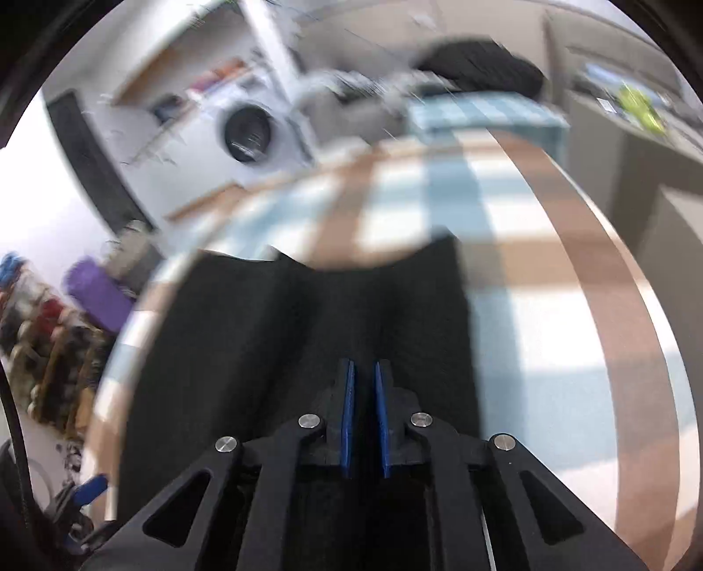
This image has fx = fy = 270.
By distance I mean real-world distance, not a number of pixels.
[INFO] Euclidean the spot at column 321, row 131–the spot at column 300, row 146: 0.374 m
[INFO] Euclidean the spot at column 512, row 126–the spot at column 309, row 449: 1.096 m
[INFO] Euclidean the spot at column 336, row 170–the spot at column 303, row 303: 0.324 m
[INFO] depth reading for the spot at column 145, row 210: 2.342 m
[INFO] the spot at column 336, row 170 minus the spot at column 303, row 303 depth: 0.225 m
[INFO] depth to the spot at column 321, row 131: 1.441 m
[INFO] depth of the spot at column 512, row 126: 0.710 m
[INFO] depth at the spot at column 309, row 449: 0.069 m
